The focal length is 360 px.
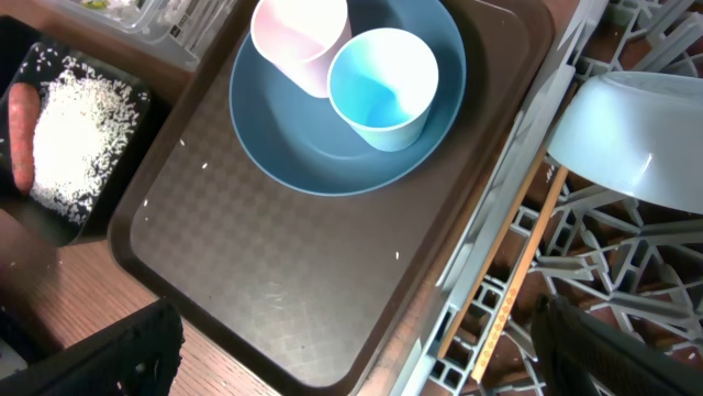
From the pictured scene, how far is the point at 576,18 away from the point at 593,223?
5.80 inches

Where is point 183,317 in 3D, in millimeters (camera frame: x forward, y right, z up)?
(336, -156, -115)

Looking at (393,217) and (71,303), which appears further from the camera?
(71,303)

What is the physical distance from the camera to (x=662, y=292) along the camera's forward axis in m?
0.244

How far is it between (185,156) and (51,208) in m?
0.177

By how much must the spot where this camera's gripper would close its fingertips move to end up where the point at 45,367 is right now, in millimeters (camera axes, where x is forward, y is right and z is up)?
(-33, -53, 5)

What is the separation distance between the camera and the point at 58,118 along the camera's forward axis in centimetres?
41.6

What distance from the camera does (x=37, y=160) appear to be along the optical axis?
0.411m

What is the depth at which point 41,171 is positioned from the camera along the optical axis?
0.409 metres

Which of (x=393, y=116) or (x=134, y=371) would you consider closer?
(x=134, y=371)

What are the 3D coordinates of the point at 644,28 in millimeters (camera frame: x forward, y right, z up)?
(283, 237, 134)

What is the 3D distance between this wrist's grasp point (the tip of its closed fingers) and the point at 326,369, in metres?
0.238

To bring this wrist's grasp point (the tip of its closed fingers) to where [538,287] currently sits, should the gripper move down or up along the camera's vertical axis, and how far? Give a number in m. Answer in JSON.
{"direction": "down", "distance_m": 0.036}

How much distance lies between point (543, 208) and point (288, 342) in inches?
9.42

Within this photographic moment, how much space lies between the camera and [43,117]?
421 millimetres

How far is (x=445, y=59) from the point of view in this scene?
0.975ft

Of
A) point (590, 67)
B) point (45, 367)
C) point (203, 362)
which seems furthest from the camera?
point (203, 362)

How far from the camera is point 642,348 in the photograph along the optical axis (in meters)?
0.061

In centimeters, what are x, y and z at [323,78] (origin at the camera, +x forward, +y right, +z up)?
(29.0, -2.0, 9.6)

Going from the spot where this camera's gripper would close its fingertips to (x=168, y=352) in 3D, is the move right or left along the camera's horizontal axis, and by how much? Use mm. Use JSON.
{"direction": "left", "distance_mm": 46}

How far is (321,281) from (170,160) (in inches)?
8.16

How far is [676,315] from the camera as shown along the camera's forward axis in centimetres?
24.1

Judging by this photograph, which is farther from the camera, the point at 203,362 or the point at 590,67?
the point at 203,362

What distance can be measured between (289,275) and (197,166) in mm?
151

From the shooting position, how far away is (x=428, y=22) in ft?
0.995

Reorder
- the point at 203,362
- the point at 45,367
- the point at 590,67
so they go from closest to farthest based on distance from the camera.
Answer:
the point at 45,367, the point at 590,67, the point at 203,362

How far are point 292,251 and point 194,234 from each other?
106 mm
